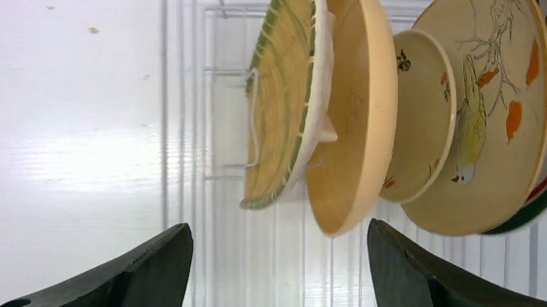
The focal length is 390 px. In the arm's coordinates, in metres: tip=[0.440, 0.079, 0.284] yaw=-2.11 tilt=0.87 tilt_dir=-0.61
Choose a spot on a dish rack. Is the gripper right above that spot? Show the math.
Dish rack: at (189, 150)
Spot straight below the gripper: (268, 195)
Gap right in the picture ≈ -0.083 m
Gap up in the picture ≈ 0.048 m
Picture right, in the arm's axes = (cos(yaw), sin(yaw)) = (cos(-2.11), sin(-2.11)) = (-0.513, -0.858)
Picture up, in the arm's axes = (-sin(yaw), cos(yaw)) = (0.858, -0.513)
Move = gap right * picture right + gap up * picture up = -0.083 * (-0.513, -0.858) + 0.048 * (0.858, -0.513) = (0.084, 0.047) m
Target = tip + move = (0.440, 0.079) + (0.084, 0.047) = (0.524, 0.126) m
Length of the move = sqrt(0.084^2 + 0.047^2) = 0.096 m
Lined up (within 0.02 m)? 0.096 >= 0.02, so no
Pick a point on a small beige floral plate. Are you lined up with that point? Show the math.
Small beige floral plate: at (423, 117)
Spot straight below the gripper: (268, 195)
Gap right in the picture ≈ 0.132 m
Gap up in the picture ≈ 0.070 m
Picture right, in the arm's axes = (cos(yaw), sin(yaw)) = (cos(-2.11), sin(-2.11)) = (-0.513, -0.858)
Picture up, in the arm's axes = (-sin(yaw), cos(yaw)) = (0.858, -0.513)
Move = gap right * picture right + gap up * picture up = 0.132 * (-0.513, -0.858) + 0.070 * (0.858, -0.513) = (-0.008, -0.149) m
Target = tip + move = (0.440, 0.079) + (-0.008, -0.149) = (0.432, -0.070) m
Length of the move = sqrt((-0.008)^2 + (-0.149)^2) = 0.149 m
Lined up (within 0.02 m)? 0.149 >= 0.02, so no
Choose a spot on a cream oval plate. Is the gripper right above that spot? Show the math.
Cream oval plate: at (477, 107)
Spot straight below the gripper: (268, 195)
Gap right in the picture ≈ 0.161 m
Gap up in the picture ≈ 0.072 m
Picture right, in the arm's axes = (cos(yaw), sin(yaw)) = (cos(-2.11), sin(-2.11)) = (-0.513, -0.858)
Picture up, in the arm's axes = (-sin(yaw), cos(yaw)) = (0.858, -0.513)
Move = gap right * picture right + gap up * picture up = 0.161 * (-0.513, -0.858) + 0.072 * (0.858, -0.513) = (-0.021, -0.175) m
Target = tip + move = (0.440, 0.079) + (-0.021, -0.175) = (0.419, -0.096) m
Length of the move = sqrt((-0.021)^2 + (-0.175)^2) = 0.176 m
Lined up (within 0.02 m)? 0.176 >= 0.02, so no
